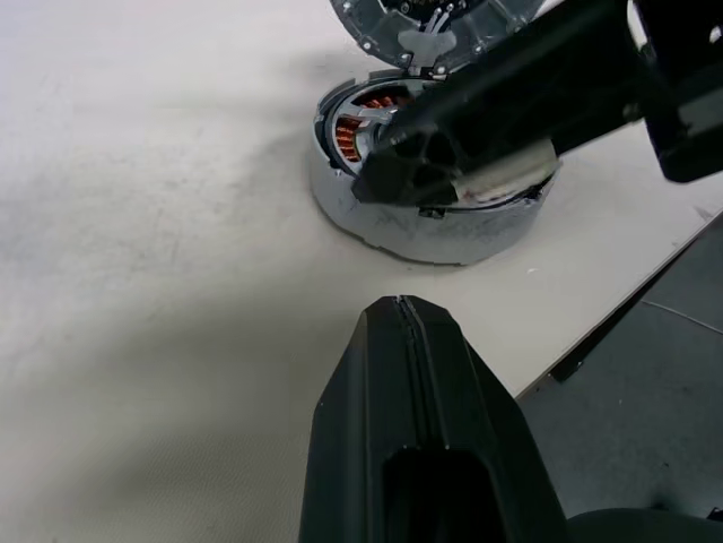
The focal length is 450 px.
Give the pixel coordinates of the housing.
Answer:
(429, 226)

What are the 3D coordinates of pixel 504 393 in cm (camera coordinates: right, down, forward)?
(2.2, 1.8, 6.8)

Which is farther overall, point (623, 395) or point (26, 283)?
point (623, 395)

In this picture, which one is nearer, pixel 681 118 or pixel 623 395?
pixel 681 118

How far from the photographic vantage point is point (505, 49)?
0.299 feet

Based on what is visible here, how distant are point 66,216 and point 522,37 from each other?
0.171 m

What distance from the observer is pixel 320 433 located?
6.7 centimetres

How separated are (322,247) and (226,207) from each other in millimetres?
44

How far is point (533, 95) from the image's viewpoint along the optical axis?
3.69 inches

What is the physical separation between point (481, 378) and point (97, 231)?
0.520 feet

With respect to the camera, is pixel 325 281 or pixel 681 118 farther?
pixel 325 281

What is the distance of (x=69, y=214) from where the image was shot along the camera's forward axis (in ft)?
0.565

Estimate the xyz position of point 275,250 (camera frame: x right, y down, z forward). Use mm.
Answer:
(-33, -9, 169)

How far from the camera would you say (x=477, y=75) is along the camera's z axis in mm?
95

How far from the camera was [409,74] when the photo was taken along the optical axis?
0.567 feet

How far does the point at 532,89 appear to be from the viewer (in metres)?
0.093

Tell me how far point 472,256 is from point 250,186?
9.7cm

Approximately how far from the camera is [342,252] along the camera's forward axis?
0.558 ft
